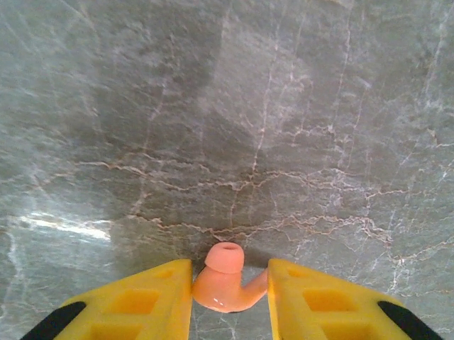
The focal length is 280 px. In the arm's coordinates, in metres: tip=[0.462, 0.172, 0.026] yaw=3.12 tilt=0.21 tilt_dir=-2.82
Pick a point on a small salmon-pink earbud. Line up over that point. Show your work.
Small salmon-pink earbud: at (218, 290)
Spot straight below the gripper: (231, 271)
Gap right in the image ≈ -0.005 m
Gap up in the image ≈ -0.003 m
Image right, in the arm's axes = (cos(yaw), sin(yaw)) = (cos(3.12), sin(3.12)) = (-1.000, 0.022)
Image up, in the arm's axes = (-sin(yaw), cos(yaw)) = (-0.022, -1.000)
Move = gap right · image right + gap up · image up = -0.005 · (-1.000, 0.022) + (-0.003) · (-0.022, -1.000) = (0.005, 0.003) m
New position = tip + move = (0.462, 0.172) + (0.005, 0.003) = (0.467, 0.175) m
Length of the move = √(0.005² + 0.003²) = 0.006 m
Already lined up (within 0.02 m)? 0.006 < 0.02, so yes
